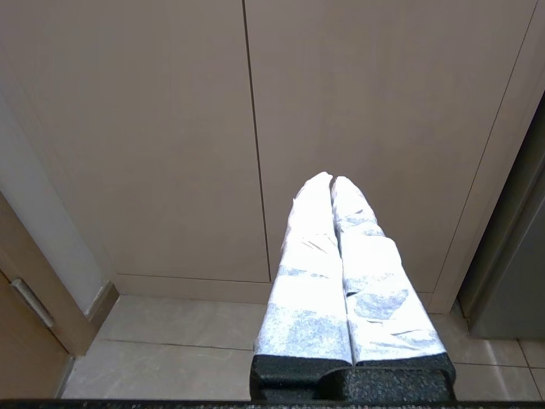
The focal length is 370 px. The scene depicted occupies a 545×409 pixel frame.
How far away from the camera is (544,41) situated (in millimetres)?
579

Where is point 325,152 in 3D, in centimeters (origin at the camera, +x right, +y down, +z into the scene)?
(10.5, -10.7, 75.9)

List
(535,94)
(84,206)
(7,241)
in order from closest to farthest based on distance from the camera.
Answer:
1. (535,94)
2. (7,241)
3. (84,206)

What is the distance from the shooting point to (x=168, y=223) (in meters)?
0.942

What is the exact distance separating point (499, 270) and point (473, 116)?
371mm

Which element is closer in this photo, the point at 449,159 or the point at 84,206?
the point at 449,159

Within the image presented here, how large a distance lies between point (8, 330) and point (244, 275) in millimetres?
525

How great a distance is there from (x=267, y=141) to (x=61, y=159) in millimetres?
457

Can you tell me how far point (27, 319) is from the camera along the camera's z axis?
0.850 metres

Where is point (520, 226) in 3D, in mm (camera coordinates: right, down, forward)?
(504, 44, 734)

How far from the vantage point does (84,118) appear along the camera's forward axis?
77.0 centimetres

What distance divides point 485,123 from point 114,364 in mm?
1036

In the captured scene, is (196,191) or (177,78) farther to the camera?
(196,191)

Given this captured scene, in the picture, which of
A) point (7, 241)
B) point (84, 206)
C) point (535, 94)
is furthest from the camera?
point (84, 206)

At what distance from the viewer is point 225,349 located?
1.014m

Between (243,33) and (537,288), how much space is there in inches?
32.85

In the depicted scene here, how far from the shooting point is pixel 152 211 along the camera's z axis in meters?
0.920

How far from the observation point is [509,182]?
77.1 cm

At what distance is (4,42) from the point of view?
0.688 meters

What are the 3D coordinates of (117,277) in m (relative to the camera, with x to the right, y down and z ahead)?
(-0.449, 0.209, 1.113)

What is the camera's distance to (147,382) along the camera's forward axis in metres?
0.955

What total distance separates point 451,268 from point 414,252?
4.58 inches
